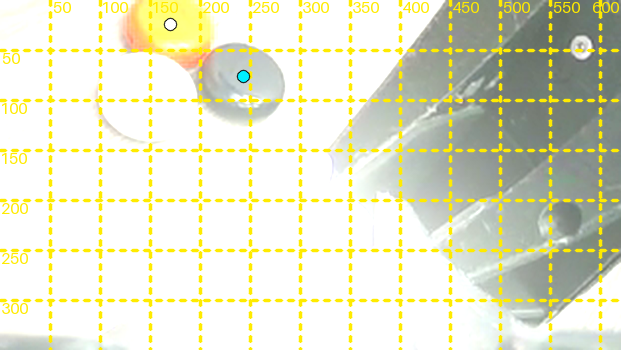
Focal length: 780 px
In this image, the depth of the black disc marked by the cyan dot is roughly 43 centimetres.
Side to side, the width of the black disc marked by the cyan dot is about 5 centimetres.
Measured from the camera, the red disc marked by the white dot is 43 centimetres away.
